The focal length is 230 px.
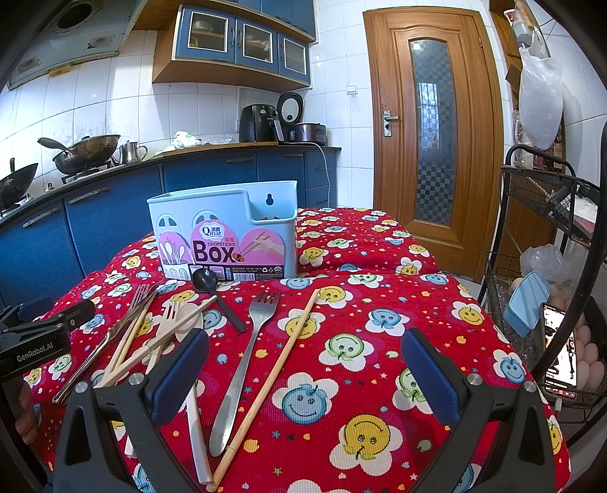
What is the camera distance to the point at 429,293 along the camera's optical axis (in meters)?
0.220

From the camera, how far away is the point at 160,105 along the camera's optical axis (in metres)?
0.903

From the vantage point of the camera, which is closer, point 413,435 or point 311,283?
point 413,435

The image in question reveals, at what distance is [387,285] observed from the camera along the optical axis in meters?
0.238

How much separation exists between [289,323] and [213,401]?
0.093 metres

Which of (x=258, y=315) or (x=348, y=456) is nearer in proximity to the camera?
(x=348, y=456)

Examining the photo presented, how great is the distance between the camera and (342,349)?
0.163m

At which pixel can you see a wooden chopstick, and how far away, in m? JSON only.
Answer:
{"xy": [280, 364], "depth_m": 0.148}

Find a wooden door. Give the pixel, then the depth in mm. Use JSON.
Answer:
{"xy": [428, 133], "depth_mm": 1113}

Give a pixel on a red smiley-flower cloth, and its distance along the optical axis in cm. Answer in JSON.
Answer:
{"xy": [379, 341], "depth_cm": 16.6}

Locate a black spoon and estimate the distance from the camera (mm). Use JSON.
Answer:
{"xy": [206, 283], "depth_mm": 244}

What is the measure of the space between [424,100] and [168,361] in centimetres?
161.6

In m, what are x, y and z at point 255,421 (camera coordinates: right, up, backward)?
(-0.028, -0.091, -0.110)

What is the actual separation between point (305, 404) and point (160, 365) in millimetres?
88

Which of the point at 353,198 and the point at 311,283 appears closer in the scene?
the point at 311,283

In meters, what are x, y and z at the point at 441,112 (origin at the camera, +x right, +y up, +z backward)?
(0.828, 0.913, -1.002)

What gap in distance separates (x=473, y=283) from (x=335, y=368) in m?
1.581

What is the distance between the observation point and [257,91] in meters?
1.369

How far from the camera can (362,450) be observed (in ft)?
0.294

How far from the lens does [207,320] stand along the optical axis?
19.8cm

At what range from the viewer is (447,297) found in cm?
20.8

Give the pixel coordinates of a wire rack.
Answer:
(576, 314)
